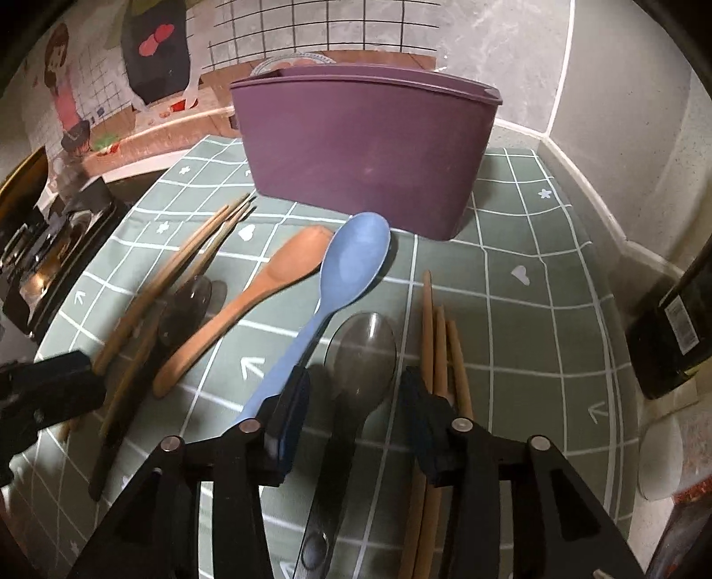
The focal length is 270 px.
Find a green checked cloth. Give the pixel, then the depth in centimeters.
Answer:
(534, 312), 14.7 centimeters

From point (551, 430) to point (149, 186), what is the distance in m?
0.450

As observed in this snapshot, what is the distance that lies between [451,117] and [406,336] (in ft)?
0.394

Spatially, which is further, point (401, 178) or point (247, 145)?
point (247, 145)

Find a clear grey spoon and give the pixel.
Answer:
[361, 352]

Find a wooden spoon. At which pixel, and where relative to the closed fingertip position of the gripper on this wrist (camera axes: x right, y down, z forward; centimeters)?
(249, 299), offset (-6.2, -3.9, 2.2)

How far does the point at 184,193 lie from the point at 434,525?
33.9 cm

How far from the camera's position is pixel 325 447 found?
109 mm

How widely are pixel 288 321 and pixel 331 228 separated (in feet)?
0.258

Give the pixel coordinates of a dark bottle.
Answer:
(672, 334)

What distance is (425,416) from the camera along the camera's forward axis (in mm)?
83

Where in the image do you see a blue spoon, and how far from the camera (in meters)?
(343, 276), 0.155 meters

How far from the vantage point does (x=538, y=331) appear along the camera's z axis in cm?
14.0

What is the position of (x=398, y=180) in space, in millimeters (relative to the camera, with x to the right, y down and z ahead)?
(28, -77, 159)

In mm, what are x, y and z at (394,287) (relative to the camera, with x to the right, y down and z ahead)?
(23, -9, 160)

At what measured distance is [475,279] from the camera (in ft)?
0.534

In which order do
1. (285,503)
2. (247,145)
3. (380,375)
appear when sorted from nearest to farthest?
(285,503) → (380,375) → (247,145)

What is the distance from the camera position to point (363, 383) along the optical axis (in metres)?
0.127

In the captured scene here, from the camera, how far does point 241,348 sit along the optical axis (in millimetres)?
138

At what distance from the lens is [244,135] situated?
0.566ft

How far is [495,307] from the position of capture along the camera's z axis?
151 mm

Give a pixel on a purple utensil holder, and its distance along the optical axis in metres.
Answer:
[365, 156], 0.153 metres

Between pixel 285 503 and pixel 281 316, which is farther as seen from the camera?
pixel 281 316
